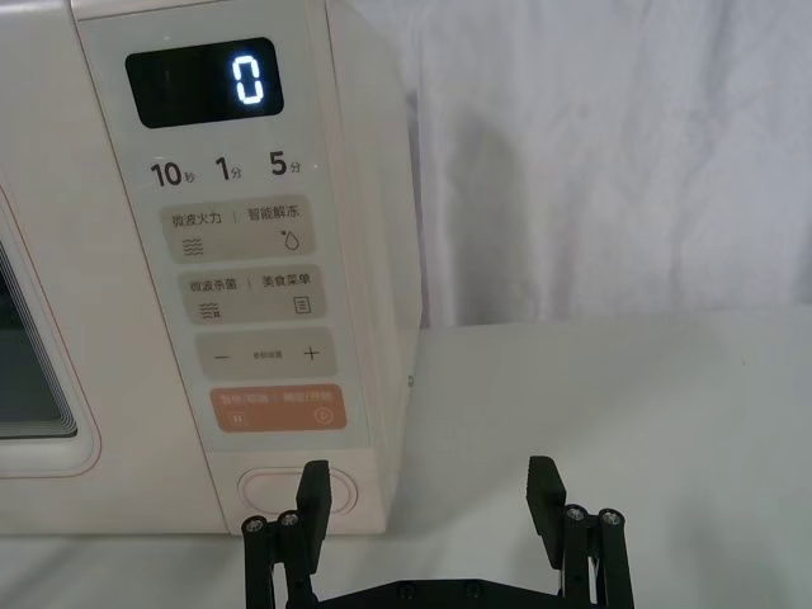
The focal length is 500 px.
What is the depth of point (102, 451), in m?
0.237
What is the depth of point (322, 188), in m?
0.179
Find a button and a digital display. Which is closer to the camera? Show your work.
Button: at (272, 354), depth ≈ 20.7 cm
Digital display: at (223, 81), depth ≈ 16.7 cm
Comparison: 16.7 < 20.7
Closer: digital display
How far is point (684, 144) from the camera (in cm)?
48.4
